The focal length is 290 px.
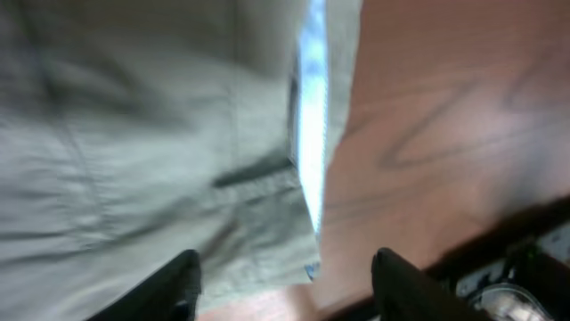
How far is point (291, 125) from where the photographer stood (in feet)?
0.685

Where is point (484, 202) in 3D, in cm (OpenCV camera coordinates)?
(22.3, 4.7, 32.5)

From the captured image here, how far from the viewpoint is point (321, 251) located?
26.4 centimetres

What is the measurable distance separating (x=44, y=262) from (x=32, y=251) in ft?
0.034

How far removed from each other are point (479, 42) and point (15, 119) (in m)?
0.329

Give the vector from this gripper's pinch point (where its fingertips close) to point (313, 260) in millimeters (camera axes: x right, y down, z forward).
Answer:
(24, 56, 166)

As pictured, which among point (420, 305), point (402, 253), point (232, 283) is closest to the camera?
point (420, 305)

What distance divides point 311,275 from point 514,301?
0.900ft

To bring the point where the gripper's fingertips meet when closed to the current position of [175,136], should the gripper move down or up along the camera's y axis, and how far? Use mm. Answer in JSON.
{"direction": "up", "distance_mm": 49}

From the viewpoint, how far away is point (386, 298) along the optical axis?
0.084m

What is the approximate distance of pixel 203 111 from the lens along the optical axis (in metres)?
0.181

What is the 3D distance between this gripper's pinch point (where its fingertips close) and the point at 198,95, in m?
0.121

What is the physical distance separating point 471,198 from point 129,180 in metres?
0.331

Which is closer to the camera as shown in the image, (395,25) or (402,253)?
(395,25)

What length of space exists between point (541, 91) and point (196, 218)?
353mm

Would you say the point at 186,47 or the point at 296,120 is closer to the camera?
the point at 186,47

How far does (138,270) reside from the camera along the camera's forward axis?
0.207 metres

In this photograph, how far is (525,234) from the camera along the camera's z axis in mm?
343

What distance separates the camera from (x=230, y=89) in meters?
0.181

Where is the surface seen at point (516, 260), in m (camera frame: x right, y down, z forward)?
(0.271, 0.118, 0.338)

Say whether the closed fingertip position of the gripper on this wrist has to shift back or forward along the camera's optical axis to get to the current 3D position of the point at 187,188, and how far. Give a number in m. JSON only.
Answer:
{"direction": "forward", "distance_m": 0.102}

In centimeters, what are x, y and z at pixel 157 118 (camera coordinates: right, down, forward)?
(-7.7, -2.6, 17.2)

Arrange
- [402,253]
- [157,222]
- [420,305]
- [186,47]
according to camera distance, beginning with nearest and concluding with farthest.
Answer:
[420,305] < [186,47] < [157,222] < [402,253]

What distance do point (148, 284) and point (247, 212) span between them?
0.501 ft

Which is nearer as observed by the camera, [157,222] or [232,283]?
[157,222]

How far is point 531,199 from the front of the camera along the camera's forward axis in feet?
1.176

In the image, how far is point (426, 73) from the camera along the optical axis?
0.767 feet
